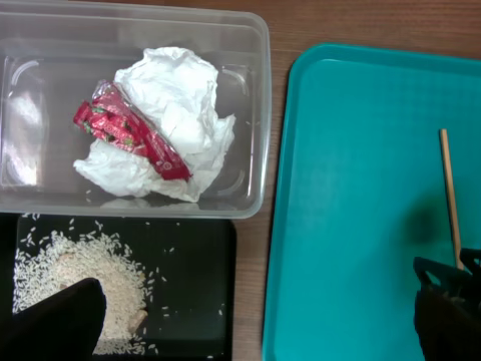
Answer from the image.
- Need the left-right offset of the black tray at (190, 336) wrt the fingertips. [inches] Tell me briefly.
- That's 3.3 inches left.
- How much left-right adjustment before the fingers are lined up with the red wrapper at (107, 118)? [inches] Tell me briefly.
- 6.5 inches left or so.
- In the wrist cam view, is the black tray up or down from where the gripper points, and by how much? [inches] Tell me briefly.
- A correction of 10.2 inches down.
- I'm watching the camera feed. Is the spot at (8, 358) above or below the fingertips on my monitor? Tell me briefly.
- In the 2D image, the spot at (8, 358) is below the fingertips.
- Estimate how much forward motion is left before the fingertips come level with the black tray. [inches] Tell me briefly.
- Still 7.6 inches.
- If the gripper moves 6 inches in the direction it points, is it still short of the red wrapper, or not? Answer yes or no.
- Yes.
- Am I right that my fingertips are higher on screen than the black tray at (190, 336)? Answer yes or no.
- Yes.
